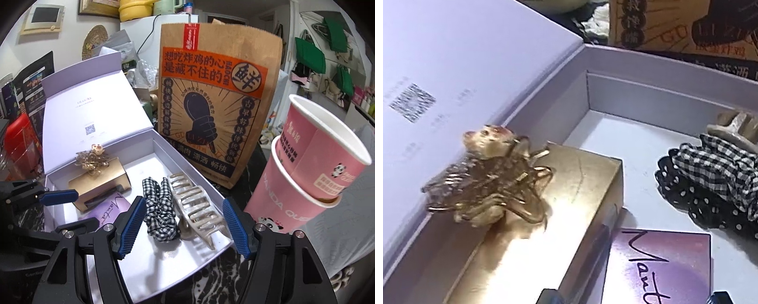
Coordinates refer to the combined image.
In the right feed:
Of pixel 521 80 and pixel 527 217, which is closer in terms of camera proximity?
pixel 527 217

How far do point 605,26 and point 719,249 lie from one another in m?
0.26

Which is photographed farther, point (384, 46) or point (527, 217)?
point (384, 46)

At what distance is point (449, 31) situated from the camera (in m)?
0.20

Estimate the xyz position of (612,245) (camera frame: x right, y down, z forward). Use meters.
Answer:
(0.020, 0.046, 0.168)

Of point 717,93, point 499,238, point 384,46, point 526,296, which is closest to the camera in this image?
point 526,296

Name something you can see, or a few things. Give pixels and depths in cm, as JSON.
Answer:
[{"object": "gold carton", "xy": [540, 231], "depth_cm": 15.3}, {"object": "gold hair clip", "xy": [488, 185], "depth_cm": 15.4}, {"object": "checked scrunchie", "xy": [750, 191], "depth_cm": 15.0}]

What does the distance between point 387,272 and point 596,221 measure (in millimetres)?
95

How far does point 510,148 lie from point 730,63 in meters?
0.16

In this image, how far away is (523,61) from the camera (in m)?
0.21

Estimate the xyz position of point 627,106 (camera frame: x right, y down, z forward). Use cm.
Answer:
(3.9, -3.2, 24.9)

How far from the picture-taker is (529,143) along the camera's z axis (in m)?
0.17

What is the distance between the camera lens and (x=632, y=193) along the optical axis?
209mm

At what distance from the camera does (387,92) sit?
0.17 meters

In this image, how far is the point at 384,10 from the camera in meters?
0.20

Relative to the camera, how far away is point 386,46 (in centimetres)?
18.6

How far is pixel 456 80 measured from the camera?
186 millimetres

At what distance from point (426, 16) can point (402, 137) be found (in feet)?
0.31
